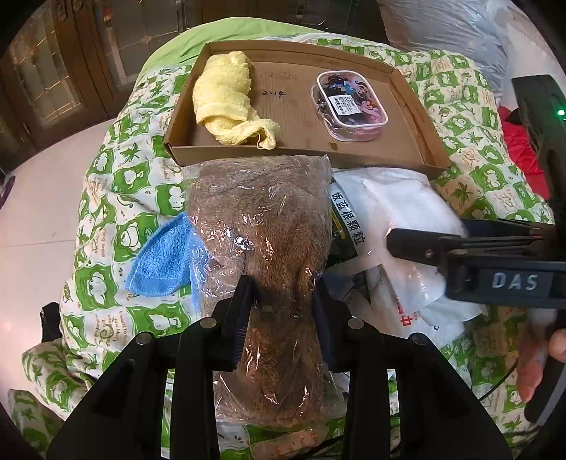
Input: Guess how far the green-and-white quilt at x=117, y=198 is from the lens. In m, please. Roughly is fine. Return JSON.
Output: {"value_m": 0.15}
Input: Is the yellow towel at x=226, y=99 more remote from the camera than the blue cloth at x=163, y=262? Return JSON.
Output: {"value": true}
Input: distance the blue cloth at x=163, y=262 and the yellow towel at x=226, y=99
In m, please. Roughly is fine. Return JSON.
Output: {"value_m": 0.14}
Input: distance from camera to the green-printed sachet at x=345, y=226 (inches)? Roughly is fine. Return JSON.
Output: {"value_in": 6}
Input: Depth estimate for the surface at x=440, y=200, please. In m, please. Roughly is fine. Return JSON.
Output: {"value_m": 0.15}
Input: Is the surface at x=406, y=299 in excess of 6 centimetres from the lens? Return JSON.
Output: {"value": true}
